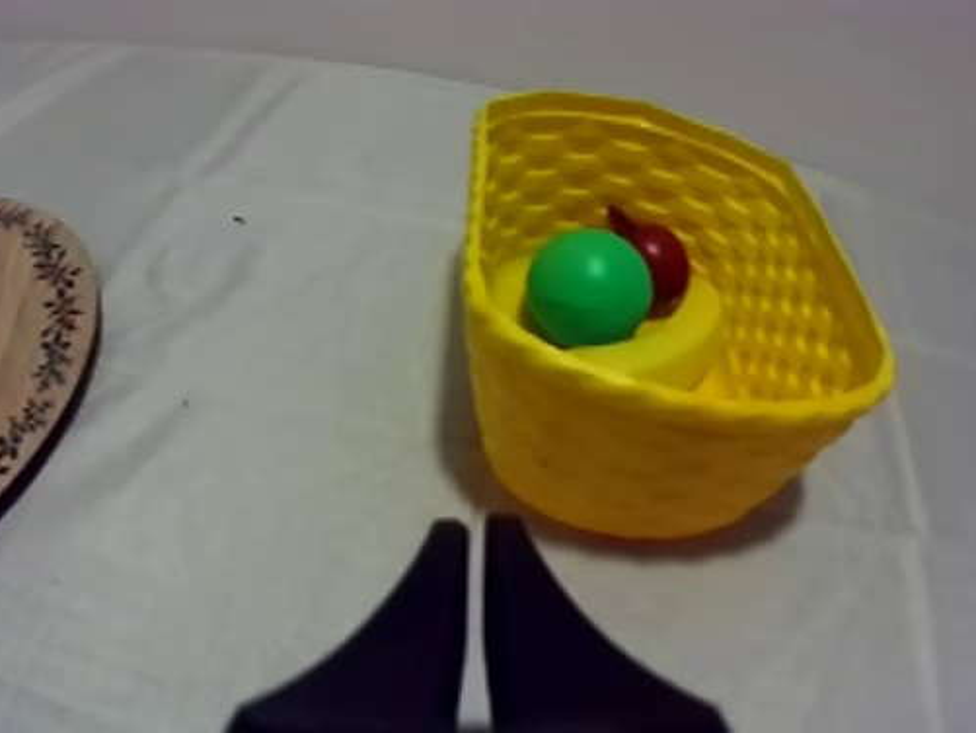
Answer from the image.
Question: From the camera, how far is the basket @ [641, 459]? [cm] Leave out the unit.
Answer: 26.5

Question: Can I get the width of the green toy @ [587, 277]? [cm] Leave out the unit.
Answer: 6.3

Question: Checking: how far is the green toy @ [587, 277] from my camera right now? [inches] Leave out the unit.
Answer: 14.3

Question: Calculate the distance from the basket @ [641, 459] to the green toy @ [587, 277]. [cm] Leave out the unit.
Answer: 12.4

